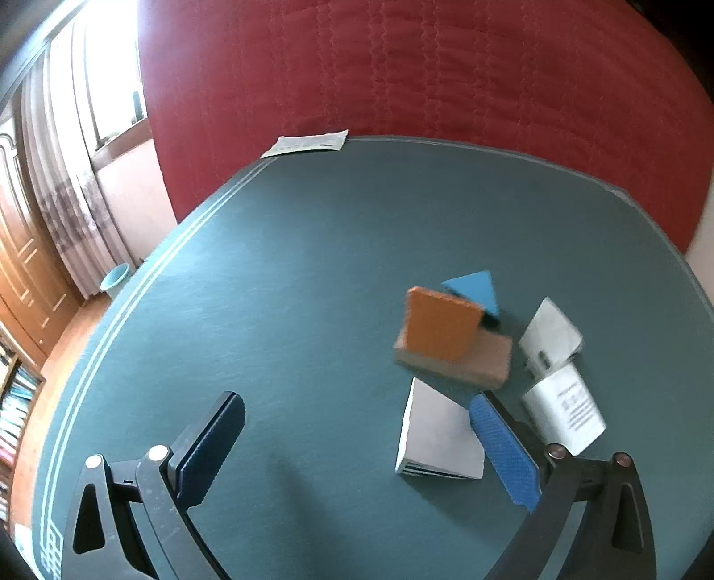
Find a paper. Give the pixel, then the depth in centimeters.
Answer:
(308, 143), 47.3 centimeters

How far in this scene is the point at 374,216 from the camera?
0.285 meters

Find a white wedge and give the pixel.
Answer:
(440, 434)

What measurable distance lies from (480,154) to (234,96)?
0.556m

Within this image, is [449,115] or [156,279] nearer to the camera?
[156,279]

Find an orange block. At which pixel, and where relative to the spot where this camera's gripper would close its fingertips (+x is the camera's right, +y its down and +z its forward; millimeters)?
(442, 323), offset (40, -27, 0)

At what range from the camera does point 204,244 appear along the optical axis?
280 millimetres

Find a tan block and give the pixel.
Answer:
[464, 361]

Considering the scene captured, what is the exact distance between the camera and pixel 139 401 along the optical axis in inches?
5.89

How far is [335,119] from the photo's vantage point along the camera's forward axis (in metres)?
0.465

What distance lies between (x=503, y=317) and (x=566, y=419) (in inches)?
3.79

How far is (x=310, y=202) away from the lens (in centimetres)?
31.9

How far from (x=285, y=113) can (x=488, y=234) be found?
0.497 meters

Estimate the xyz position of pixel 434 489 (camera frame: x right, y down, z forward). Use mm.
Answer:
(37, 93, 115)

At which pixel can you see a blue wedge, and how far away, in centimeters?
[475,290], 16.0 centimeters

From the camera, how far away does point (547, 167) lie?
42.2 cm

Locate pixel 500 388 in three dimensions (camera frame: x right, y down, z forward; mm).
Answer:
(85, 49, 148)

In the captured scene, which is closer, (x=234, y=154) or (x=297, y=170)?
(x=297, y=170)

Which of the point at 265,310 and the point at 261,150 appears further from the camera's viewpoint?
the point at 261,150

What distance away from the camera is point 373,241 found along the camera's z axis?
0.835 feet

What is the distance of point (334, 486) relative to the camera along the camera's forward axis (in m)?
0.120

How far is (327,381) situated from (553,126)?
0.621m
